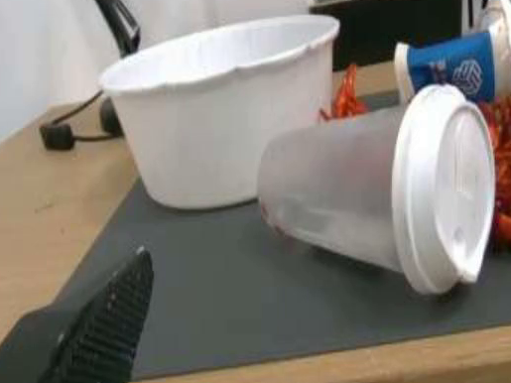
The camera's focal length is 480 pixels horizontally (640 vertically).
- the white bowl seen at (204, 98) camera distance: 0.372 meters.
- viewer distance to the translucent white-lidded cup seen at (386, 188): 0.251 meters.
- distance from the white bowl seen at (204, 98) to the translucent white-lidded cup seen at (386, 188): 0.179 meters.
